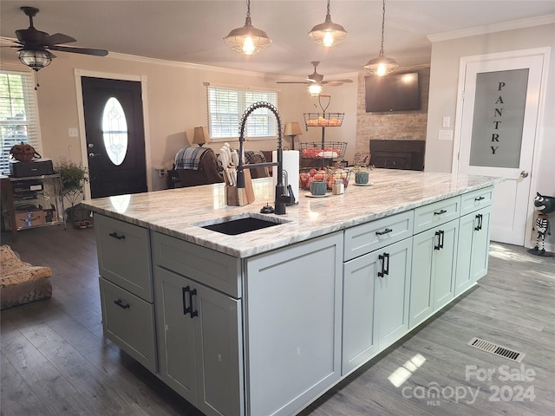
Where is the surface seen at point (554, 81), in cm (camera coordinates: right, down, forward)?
(288, -131, 420)

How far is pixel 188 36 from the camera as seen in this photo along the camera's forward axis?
5.06 m

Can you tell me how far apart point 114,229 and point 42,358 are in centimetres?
93

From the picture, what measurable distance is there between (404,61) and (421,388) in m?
6.29

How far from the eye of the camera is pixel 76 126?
19.4 ft

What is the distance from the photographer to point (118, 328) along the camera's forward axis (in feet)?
7.39

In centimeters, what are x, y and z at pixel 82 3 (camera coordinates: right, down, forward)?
(-181, -189, 374)

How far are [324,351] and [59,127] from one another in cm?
543

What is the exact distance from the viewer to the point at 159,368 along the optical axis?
2.00m

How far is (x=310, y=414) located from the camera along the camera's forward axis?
1.87 metres

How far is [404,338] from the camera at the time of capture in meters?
2.57

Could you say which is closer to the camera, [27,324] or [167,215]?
[167,215]

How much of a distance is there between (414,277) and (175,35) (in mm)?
4164

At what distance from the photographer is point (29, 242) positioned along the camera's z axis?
4.84 metres

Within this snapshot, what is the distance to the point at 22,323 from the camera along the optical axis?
2.78m

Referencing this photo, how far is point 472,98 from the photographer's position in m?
4.79

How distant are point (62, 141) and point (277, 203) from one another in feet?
16.5

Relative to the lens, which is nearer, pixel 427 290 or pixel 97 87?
pixel 427 290

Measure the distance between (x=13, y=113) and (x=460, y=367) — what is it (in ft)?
19.3

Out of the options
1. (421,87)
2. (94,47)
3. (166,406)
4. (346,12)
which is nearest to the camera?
(166,406)

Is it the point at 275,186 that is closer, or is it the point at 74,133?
the point at 275,186

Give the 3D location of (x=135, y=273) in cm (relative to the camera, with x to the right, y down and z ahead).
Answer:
(-70, 33, 201)

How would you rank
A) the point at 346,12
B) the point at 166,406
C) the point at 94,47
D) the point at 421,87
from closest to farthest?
the point at 166,406, the point at 346,12, the point at 94,47, the point at 421,87
